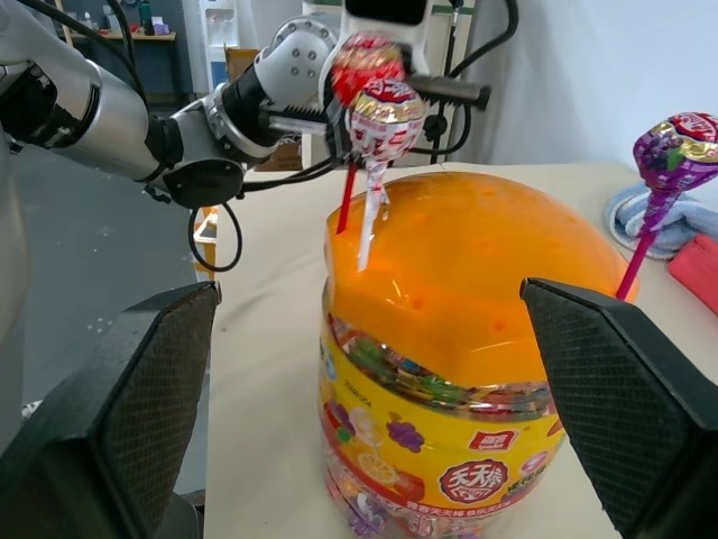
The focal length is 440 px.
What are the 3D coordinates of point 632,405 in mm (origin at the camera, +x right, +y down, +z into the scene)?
(42, 21, 65)

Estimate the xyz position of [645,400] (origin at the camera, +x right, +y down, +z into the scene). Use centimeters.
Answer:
(4.3, 1.9, 6.3)

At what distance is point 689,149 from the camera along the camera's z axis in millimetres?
129

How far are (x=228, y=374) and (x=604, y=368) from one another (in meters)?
0.346

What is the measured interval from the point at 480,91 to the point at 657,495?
0.643 feet

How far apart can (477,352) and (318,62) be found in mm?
223

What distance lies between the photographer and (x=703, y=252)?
0.534 metres

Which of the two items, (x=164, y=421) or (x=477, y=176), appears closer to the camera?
(x=164, y=421)

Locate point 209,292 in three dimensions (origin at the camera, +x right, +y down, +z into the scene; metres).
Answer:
(-0.030, 0.005, 0.095)

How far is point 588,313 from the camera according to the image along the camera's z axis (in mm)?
77

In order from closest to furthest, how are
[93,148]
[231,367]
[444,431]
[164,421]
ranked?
1. [164,421]
2. [444,431]
3. [93,148]
4. [231,367]

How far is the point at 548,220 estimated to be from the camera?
0.198 meters

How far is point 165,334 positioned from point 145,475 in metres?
0.021

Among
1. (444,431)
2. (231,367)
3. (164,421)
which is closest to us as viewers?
(164,421)

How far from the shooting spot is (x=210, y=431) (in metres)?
0.335

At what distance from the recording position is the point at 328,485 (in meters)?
0.299

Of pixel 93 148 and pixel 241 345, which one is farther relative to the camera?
pixel 241 345

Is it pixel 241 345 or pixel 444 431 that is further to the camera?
pixel 241 345

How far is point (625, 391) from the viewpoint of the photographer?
0.067m

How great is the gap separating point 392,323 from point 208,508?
0.214m

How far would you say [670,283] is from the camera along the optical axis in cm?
53.7

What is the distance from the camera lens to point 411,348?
16.9 centimetres

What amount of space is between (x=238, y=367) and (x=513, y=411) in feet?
0.877
